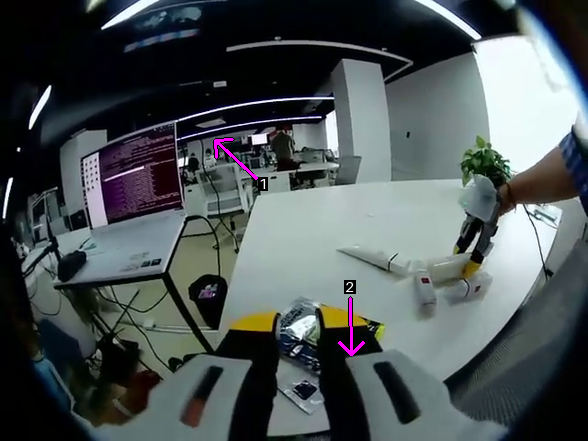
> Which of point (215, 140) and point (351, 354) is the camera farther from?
point (215, 140)
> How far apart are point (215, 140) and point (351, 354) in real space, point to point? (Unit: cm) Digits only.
604.9
